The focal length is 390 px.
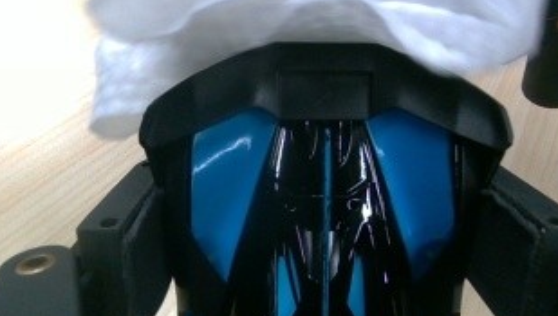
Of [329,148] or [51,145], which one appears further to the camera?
[51,145]

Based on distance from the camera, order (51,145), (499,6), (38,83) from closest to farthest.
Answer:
(499,6) → (51,145) → (38,83)

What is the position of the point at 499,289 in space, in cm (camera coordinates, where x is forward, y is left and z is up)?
(7.5, -4.2, -2.5)

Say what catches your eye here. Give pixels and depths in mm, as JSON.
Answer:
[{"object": "pack", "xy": [396, 186], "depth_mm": 75}]

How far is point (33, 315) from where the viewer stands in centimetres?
5.3

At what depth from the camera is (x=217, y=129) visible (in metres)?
0.074

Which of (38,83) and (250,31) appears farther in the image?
(38,83)

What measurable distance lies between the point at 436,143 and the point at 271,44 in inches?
1.42

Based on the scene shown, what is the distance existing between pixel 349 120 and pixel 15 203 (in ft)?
0.641

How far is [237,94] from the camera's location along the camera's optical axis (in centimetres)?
7.2

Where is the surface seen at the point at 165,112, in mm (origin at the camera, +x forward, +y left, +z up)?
(74, 22, 9)

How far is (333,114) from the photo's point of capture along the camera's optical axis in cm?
7.2

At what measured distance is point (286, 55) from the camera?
0.071 meters

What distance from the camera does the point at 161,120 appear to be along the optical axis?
7.4 centimetres

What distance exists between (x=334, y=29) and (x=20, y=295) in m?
0.065

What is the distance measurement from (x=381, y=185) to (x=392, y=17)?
30 mm

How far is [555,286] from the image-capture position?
0.066m

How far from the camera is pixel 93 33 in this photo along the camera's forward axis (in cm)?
28.6
